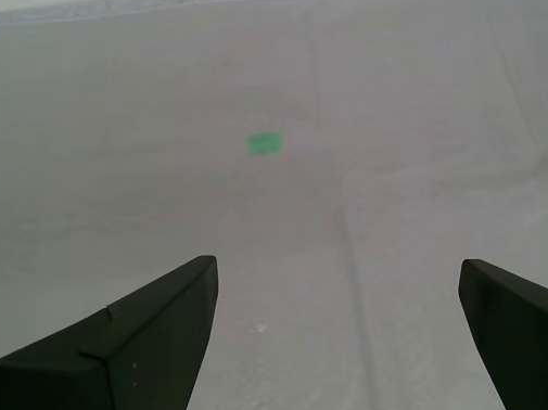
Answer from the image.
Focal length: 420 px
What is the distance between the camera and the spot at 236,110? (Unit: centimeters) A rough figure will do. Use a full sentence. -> The camera sees the spot at 236,110 at a depth of 37 cm.
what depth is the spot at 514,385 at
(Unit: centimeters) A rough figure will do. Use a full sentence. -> In camera coordinates, the spot at 514,385 has a depth of 8 cm.
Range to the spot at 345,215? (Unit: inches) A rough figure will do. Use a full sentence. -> From the lens, the spot at 345,215 is about 13 in away.
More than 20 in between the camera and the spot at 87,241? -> nope
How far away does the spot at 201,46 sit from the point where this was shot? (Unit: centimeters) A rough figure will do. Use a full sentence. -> Along the camera's viewing axis, the spot at 201,46 is 40 cm out.
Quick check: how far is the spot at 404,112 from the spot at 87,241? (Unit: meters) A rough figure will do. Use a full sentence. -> Going straight from the spot at 404,112 to the spot at 87,241 covers 0.28 m.
